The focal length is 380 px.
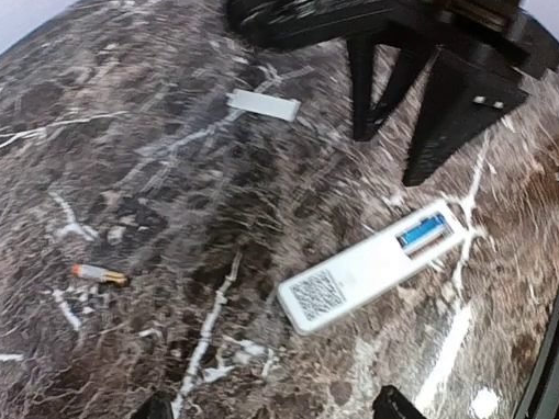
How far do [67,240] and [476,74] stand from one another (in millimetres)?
293

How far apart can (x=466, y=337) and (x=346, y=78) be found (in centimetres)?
27.0

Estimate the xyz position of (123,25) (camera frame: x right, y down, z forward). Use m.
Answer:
(-0.198, -0.236, 0.415)

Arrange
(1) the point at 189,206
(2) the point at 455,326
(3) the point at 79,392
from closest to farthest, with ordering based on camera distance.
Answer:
(3) the point at 79,392, (2) the point at 455,326, (1) the point at 189,206

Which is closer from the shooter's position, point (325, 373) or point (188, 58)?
point (325, 373)

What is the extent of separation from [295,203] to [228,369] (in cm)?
13.4

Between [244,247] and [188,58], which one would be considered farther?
[188,58]

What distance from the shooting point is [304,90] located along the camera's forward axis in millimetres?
357

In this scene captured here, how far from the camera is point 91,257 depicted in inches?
10.35

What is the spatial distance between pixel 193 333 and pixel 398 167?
21.4 centimetres

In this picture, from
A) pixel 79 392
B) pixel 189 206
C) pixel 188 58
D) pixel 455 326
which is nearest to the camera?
pixel 79 392

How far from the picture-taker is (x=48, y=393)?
0.209 m

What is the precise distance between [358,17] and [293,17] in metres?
0.025

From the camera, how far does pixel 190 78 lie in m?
0.362

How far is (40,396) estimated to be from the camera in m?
0.207

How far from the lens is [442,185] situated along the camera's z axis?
0.308 m

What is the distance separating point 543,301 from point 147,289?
1.034ft

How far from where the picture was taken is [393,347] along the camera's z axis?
0.240m

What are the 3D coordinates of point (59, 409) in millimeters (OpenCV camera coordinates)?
(-151, 139, 205)

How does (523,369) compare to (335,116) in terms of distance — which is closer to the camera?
(523,369)

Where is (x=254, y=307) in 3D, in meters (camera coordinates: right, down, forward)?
(-0.017, 0.067, 0.251)

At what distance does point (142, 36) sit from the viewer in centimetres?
40.2

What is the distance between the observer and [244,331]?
0.243m
